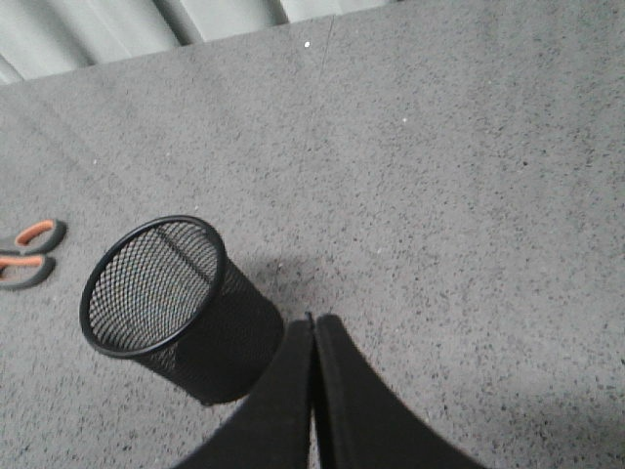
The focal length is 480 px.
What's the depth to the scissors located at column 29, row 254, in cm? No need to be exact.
46 centimetres

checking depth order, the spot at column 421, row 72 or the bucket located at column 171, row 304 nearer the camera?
The bucket located at column 171, row 304

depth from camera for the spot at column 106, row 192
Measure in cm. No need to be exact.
48 centimetres

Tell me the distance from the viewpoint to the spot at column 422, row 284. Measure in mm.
315 millimetres

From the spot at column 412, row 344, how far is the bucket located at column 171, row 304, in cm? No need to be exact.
17 centimetres

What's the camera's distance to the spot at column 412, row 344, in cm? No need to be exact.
29 centimetres

